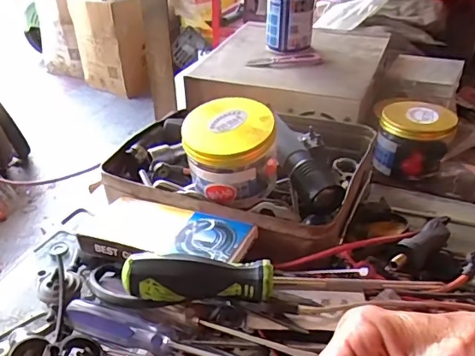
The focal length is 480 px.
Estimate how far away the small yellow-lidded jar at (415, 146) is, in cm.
56.1
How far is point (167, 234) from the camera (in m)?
0.40
